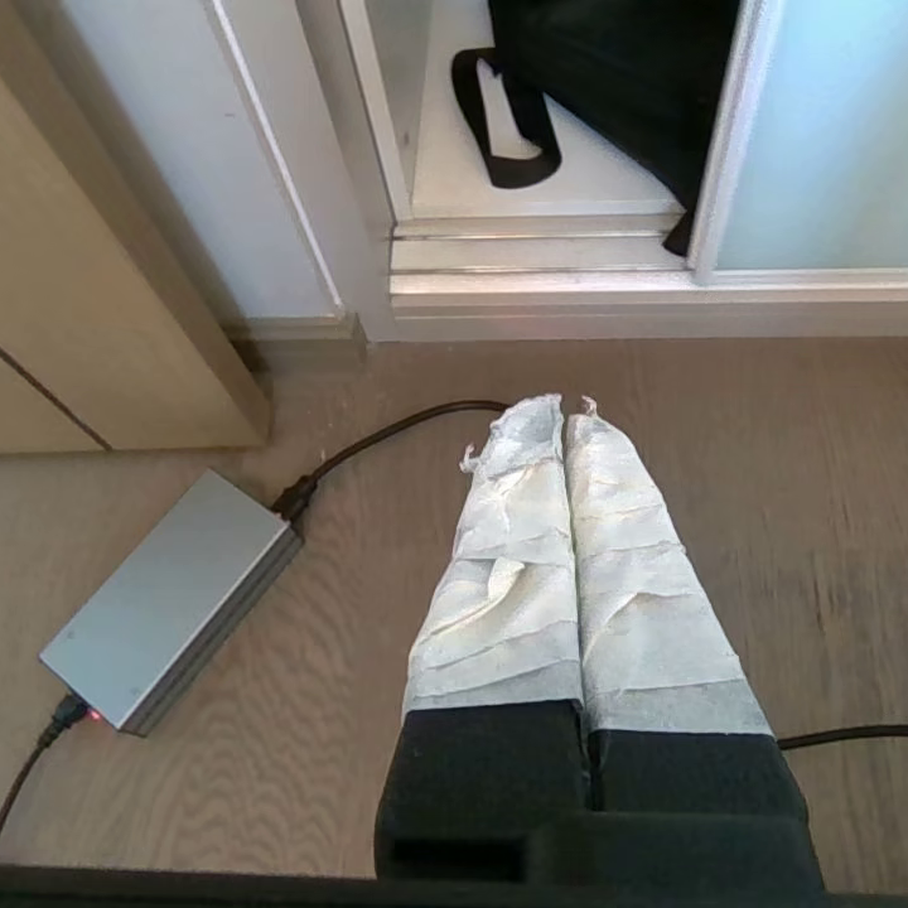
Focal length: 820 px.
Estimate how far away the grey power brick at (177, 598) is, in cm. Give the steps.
Actual span ≈ 22.1 cm
Edges: (84, 703), (261, 504)
Span in the image = √((261 − 84)² + (703 − 504)²) = 266 px
Depth = focal length × actual span ÷ span in the image = 820 × 22.1 ÷ 266 = 68.1 cm
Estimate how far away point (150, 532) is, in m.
0.749
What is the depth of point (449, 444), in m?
0.818
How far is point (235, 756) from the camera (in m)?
0.711
